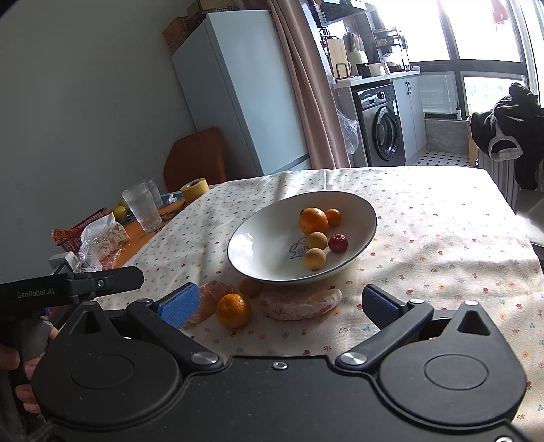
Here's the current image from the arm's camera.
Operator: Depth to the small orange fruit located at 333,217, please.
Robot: about 36.3cm
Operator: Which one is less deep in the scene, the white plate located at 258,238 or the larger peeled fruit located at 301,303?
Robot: the larger peeled fruit
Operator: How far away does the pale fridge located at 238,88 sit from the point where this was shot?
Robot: about 100.4cm
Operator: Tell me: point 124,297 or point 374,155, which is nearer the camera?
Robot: point 124,297
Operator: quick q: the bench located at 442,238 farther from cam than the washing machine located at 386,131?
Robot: no
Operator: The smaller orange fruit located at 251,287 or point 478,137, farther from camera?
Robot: point 478,137
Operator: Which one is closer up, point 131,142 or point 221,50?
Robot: point 221,50
